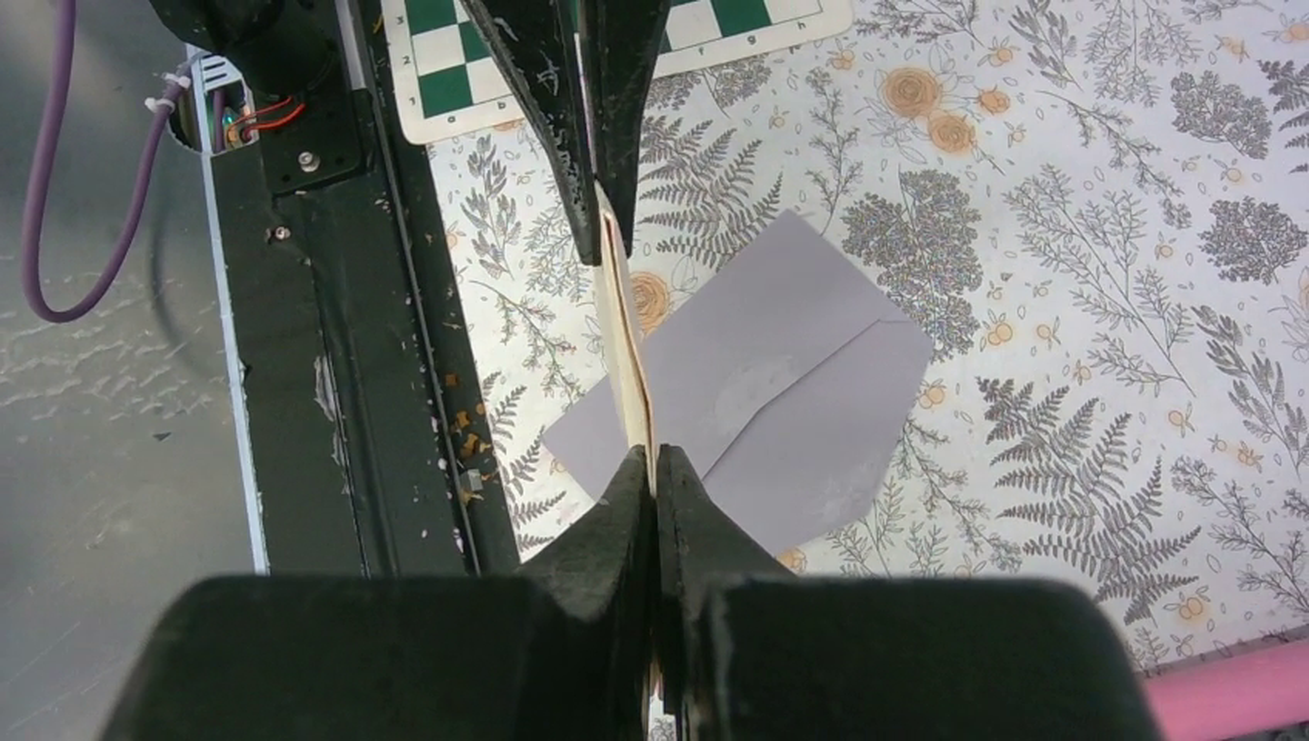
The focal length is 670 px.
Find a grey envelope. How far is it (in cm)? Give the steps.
Pixel: (788, 355)
Endpoints: (700, 292), (881, 482)
Apparent size = sqrt((881 - 700)^2 + (482 - 292)^2) = 262 px
Real size: about 16.1 cm
Distance from the camera = focal length * real size / apparent size = 670 * 16.1 / 262 = 41.2 cm
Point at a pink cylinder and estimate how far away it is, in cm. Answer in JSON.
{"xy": [1238, 695], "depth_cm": 32.8}
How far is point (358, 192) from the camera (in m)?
0.467
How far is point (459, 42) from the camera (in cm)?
49.1
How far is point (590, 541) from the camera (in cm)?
9.0
